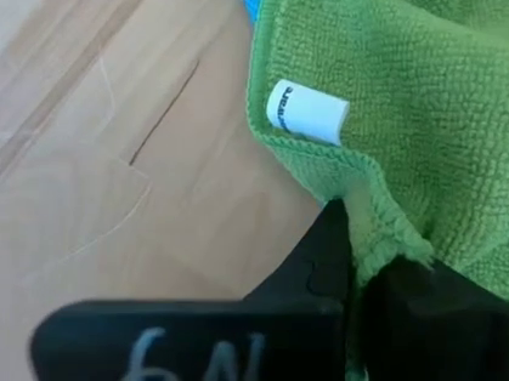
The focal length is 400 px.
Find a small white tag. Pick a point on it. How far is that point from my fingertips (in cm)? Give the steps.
Where the fingertips would meet: pixel (351, 230), depth ~ 10.9 cm
Small white tag: pixel (306, 112), depth ~ 11.3 cm
Forward = object depth - fingertip depth = 11.3 - 10.9 = 0.4 cm
Right of the fingertips ~ -1.2 cm
Down from the fingertips ~ -3.3 cm
Distance = sqrt(forward**2 + right**2 + down**2) = sqrt(0.4**2 + (-1.2)**2 + (-3.3)**2) = 3.5 cm
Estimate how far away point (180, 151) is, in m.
0.11
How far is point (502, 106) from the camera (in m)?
0.11
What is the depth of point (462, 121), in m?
0.11
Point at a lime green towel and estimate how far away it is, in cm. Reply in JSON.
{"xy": [507, 52], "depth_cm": 10.9}
